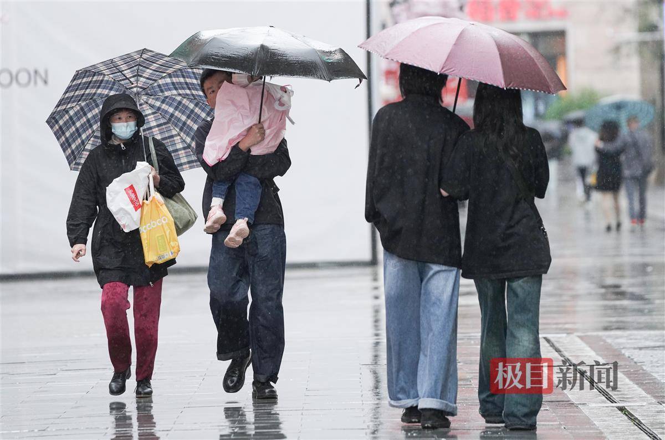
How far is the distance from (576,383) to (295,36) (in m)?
2.78

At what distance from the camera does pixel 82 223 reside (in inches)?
487

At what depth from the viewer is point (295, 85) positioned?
26328 mm

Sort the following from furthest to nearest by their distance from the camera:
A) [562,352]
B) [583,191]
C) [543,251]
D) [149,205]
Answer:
[583,191], [562,352], [149,205], [543,251]

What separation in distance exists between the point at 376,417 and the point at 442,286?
1.04m

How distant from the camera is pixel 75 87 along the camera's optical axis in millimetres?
13078

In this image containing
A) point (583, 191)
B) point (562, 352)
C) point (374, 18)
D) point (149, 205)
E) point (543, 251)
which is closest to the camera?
point (543, 251)

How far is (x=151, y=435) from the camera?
1078cm

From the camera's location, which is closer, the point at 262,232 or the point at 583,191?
the point at 262,232

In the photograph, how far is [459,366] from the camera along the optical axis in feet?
47.4

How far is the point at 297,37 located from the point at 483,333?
2275 millimetres

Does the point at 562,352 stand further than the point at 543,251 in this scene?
Yes

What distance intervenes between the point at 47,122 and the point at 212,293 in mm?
1623

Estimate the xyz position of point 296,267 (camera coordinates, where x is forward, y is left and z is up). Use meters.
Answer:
(27.64, 0.46, -0.61)

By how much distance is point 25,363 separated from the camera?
15641 millimetres

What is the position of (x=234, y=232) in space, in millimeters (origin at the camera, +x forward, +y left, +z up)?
(11687, 530, -67)

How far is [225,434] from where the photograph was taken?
35.1 ft

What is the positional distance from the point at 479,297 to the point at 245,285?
1926mm

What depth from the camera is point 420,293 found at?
10797 mm

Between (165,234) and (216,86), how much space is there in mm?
892

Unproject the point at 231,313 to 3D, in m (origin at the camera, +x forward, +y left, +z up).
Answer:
(12.23, 0.57, -0.53)

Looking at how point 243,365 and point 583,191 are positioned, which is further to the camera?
point 583,191

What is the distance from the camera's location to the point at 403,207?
34.6ft
